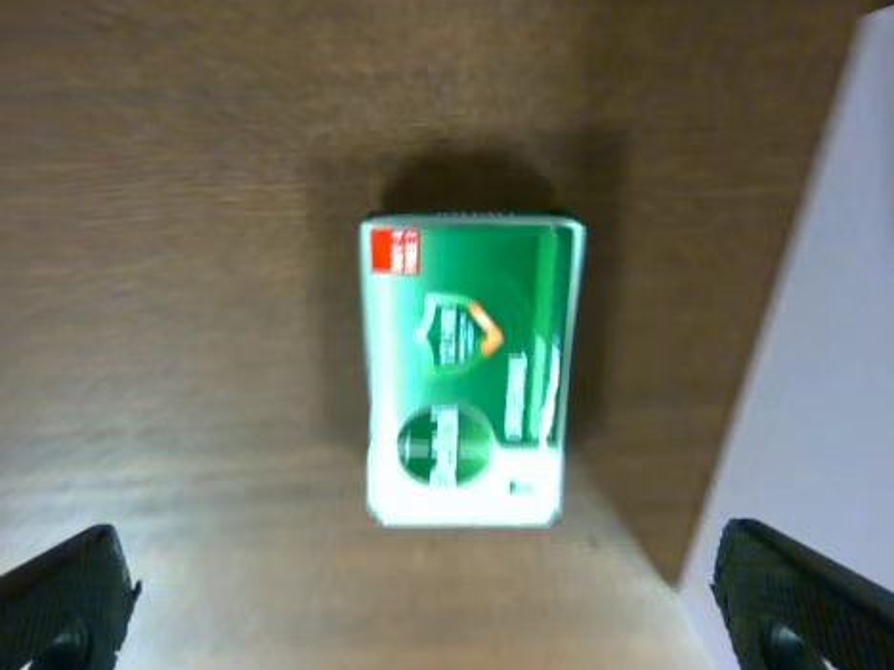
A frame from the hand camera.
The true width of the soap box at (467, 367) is 54 mm.
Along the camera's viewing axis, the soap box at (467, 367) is 163 mm out.
